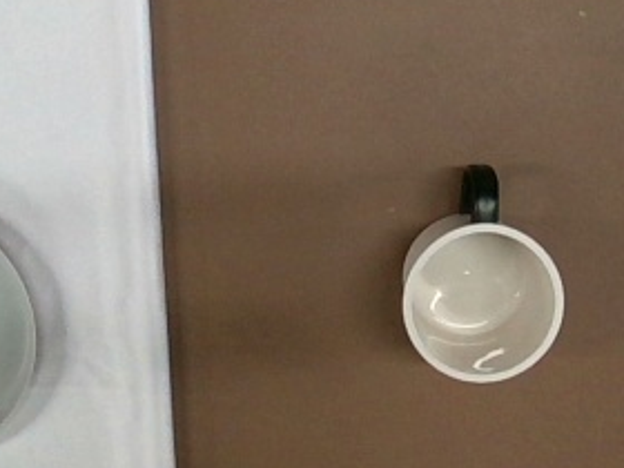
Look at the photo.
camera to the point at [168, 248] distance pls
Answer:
59.4 cm
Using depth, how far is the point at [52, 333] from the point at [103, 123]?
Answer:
15.0 cm
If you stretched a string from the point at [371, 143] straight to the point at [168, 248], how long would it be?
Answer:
15.5 cm
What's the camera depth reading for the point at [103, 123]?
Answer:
58.2 cm
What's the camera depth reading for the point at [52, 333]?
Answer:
60.7 cm
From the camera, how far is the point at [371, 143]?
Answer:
57.5 cm
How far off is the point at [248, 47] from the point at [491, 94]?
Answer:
16.3 cm
